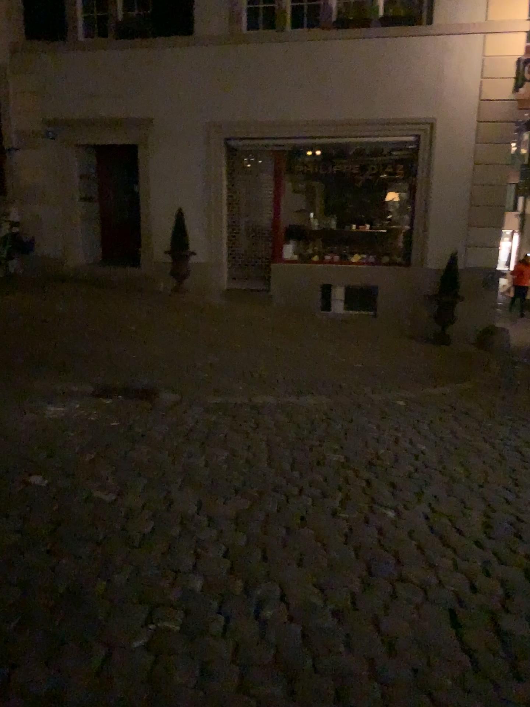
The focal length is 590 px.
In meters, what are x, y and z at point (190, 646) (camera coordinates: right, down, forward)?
(-0.25, 1.01, 1.96)

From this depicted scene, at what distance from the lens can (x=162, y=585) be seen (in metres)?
2.29

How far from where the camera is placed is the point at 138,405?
465cm

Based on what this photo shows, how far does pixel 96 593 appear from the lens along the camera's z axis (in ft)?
7.18

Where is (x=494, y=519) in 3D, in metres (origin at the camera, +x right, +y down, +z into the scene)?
(1.25, 0.94, 3.18)

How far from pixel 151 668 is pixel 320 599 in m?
0.73

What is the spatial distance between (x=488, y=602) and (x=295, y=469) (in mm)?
1466

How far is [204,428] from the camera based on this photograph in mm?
4277

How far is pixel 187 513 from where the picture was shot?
2916mm

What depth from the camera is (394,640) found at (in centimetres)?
210

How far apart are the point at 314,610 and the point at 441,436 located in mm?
2645

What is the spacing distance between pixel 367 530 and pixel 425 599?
1.86 ft

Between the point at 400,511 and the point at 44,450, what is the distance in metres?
2.14

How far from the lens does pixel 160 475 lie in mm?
3371

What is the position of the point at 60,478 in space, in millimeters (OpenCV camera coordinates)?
(-1114, 724, 3209)

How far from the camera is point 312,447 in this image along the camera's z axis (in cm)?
407

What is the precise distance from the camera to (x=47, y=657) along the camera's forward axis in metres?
1.85
